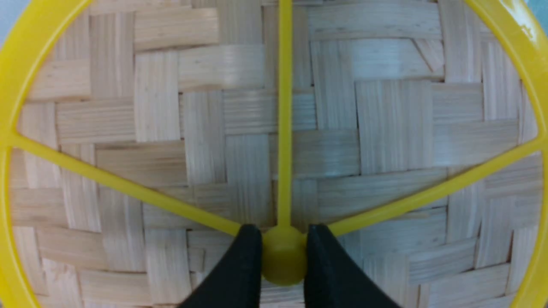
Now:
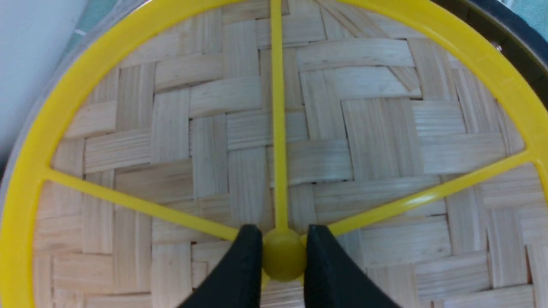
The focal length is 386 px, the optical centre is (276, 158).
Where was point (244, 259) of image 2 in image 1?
on the gripper
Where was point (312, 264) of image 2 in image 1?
on the gripper
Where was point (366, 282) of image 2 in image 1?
on the gripper
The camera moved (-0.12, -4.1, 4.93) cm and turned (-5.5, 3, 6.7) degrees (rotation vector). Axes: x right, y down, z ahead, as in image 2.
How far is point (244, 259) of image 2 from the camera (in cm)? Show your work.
Match in image 1: it moves with the camera, so can't triangulate
Depth by eye ≈ 9.2 cm
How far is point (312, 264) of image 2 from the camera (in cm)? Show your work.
Match in image 1: it moves with the camera, so can't triangulate
Depth by eye ≈ 10.1 cm
